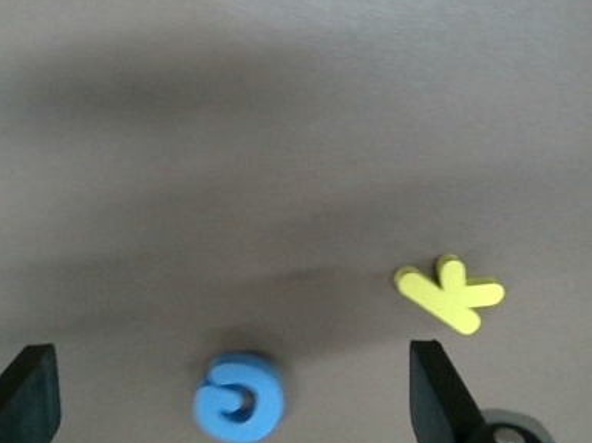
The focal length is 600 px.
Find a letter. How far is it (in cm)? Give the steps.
Location: (237, 397)
Opposite edges: (195, 398), (283, 398)
Apparent span = 283 − 195 = 88 px
True span ≈ 3.2 cm
Depth = focal length × true span ÷ apparent span = 600 × 3.2 ÷ 88 = 21.8 cm
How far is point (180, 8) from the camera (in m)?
0.20
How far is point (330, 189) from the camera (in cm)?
21.1
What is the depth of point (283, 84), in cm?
20.5
